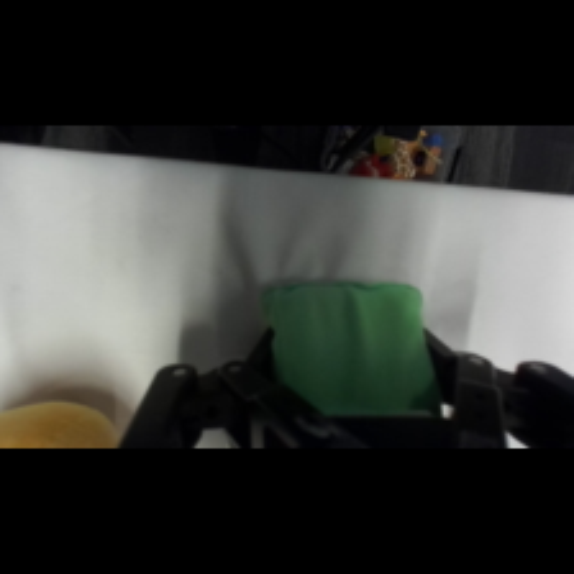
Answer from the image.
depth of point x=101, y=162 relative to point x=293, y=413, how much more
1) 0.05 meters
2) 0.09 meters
1) 0.05 meters
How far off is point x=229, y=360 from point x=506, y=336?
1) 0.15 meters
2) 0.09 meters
1) 0.15 meters
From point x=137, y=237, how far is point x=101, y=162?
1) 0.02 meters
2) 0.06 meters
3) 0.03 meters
3) 0.03 meters
